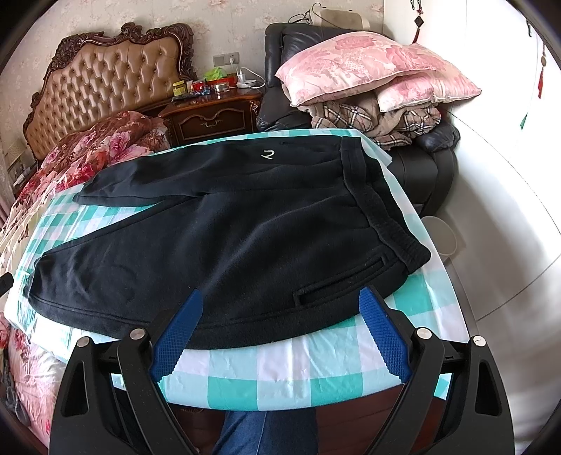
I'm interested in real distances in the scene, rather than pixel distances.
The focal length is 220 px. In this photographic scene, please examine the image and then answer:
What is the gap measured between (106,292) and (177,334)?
29.7cm

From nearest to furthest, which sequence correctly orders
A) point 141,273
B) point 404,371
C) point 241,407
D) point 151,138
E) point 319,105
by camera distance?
point 404,371 < point 241,407 < point 141,273 < point 319,105 < point 151,138

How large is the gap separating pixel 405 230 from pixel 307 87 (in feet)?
1.888

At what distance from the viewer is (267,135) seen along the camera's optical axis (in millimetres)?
532

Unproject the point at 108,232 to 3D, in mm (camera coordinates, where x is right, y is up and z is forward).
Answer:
(-352, 0, 334)

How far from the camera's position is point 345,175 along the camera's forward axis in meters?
0.347

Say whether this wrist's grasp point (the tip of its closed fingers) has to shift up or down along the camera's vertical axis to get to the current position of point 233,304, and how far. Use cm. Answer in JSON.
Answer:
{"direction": "down", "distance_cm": 4.5}

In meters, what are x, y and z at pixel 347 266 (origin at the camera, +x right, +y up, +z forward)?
(0.078, -0.041, 0.253)

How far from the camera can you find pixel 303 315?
0.223 metres

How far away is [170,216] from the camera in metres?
0.341

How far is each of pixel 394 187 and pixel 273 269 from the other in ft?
0.948

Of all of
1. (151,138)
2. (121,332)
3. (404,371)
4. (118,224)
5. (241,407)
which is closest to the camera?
(404,371)

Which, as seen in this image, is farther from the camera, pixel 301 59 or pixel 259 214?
pixel 301 59

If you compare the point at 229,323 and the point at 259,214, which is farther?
the point at 259,214

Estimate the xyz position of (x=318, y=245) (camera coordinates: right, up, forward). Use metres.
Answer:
(0.046, -0.016, 0.271)

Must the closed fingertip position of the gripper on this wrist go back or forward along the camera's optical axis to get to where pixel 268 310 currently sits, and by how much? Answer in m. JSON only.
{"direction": "forward", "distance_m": 0.099}

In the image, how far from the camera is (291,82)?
65.4 centimetres

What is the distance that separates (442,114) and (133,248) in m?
1.233

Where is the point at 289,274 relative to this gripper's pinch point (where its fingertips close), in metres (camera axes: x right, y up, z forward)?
(0.007, -0.012, 0.122)

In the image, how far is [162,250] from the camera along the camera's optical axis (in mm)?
297

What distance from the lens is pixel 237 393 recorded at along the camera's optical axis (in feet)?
0.604

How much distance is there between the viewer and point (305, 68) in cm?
60.9

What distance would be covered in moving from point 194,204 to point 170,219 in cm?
5.0

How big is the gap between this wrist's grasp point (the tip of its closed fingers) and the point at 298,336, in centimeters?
11.9

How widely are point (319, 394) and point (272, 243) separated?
19.1 cm

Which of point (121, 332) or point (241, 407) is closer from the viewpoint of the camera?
point (241, 407)

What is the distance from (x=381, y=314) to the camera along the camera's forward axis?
0.086 metres
